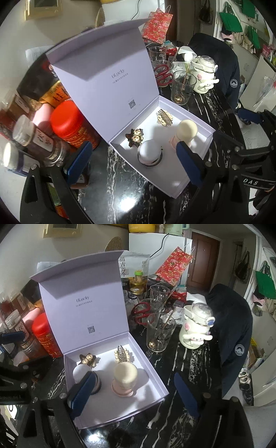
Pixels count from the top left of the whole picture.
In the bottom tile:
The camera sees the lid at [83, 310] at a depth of 267 mm.
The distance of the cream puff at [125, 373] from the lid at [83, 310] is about 196 mm.
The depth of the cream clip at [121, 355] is 318 mm.
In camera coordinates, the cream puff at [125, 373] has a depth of 223 mm.
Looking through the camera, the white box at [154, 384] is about 290 mm away.
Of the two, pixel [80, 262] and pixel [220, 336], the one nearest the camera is pixel [80, 262].
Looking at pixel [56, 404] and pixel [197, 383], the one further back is pixel [197, 383].
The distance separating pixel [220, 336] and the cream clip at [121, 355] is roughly 442 mm.
